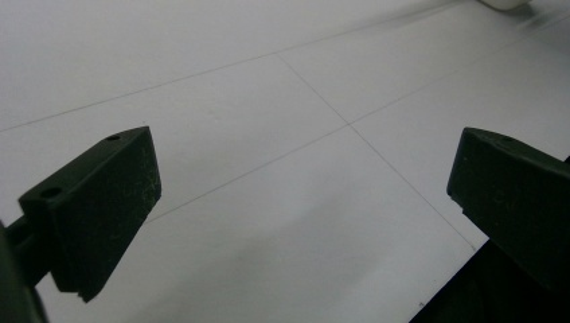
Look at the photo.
> how far away is point (x=70, y=150) from the camera in this shot
16.2 cm.
> Please report the distance between the lens and point (x=273, y=120).
19.9 cm.
> Depth of point (x=14, y=109) from the viewer?
17.2 cm.
> Any idea how far point (x=159, y=121) is from point (x=276, y=242)?
10.6 cm.
> Which has the larger depth value, point (x=276, y=242) or point (x=195, y=143)?
Point (x=195, y=143).
> What's the as-the-crow-flies distance from point (x=315, y=190) to point (x=70, y=150)?
14.0 cm.
> I'd like the distance from the camera to point (x=159, y=121).
18.4 cm.
